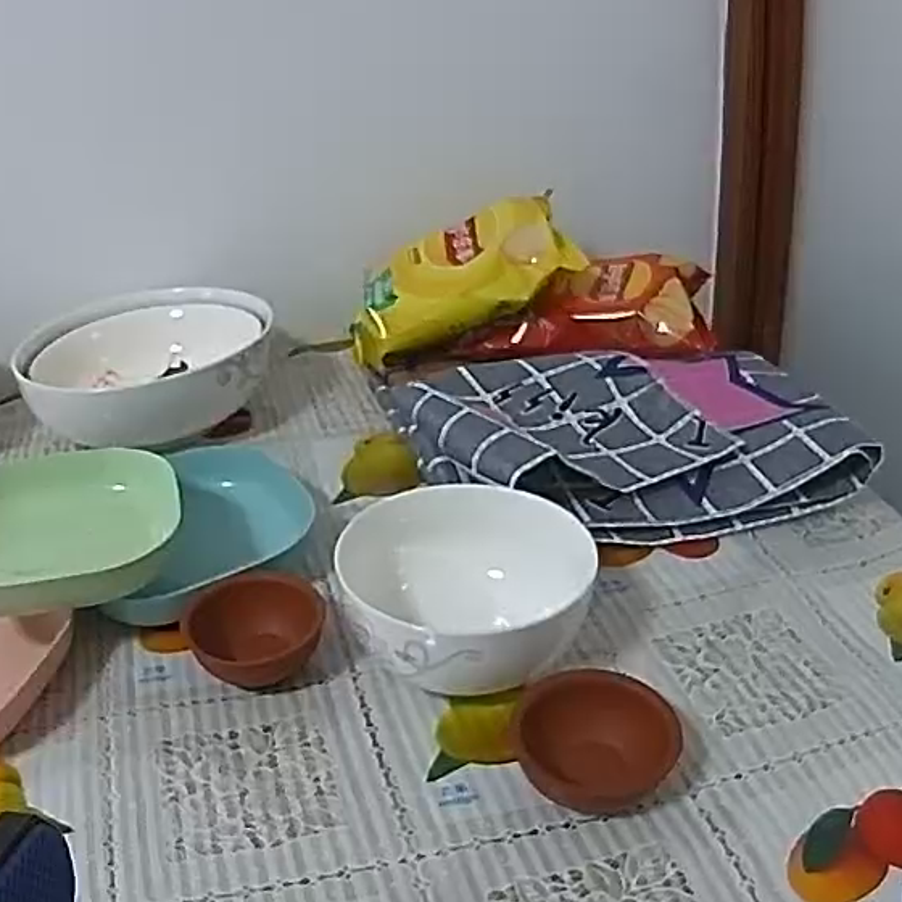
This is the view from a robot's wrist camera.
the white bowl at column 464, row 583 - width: 116 mm
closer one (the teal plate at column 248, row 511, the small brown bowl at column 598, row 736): the small brown bowl
